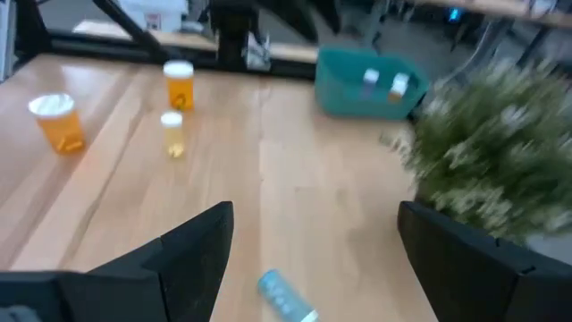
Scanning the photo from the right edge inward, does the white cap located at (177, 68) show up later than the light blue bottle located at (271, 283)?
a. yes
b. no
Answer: a. yes
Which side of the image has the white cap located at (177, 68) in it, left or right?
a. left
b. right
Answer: a. left
